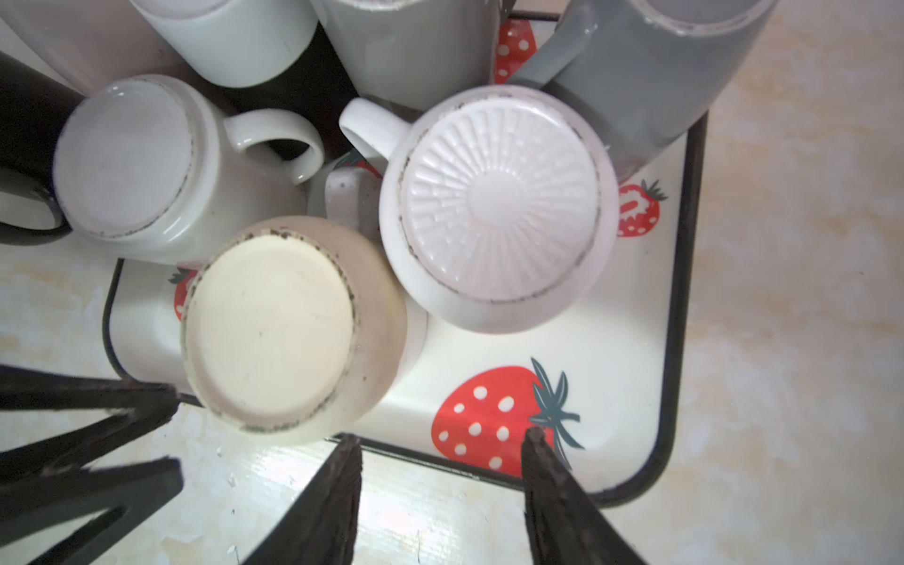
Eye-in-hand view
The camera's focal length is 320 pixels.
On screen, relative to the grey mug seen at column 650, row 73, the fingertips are lower.
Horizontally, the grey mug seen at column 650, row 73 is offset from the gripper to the right.
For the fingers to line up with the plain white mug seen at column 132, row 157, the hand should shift 13.5cm left.
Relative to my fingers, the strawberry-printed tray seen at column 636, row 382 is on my right.
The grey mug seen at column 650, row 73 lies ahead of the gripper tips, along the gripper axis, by 6.9cm.
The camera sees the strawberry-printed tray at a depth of 18.6cm.
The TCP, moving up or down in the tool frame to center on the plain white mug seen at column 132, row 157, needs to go 6.6cm up.
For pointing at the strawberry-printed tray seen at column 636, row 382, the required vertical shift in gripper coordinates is down.
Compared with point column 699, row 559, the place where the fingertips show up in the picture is higher.
